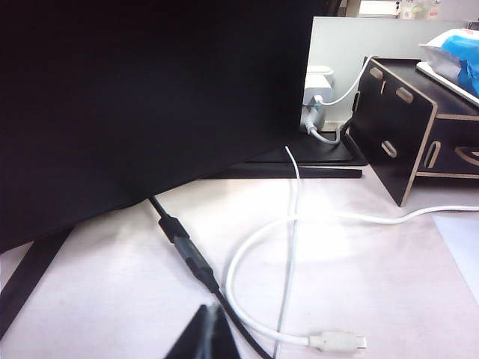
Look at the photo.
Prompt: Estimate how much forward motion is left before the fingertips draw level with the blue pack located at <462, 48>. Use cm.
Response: Approximately 31.6 centimeters

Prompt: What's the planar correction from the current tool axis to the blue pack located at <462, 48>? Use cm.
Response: 23.3 centimeters right / 2.8 centimeters up

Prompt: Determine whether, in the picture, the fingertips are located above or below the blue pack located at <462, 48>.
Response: Below

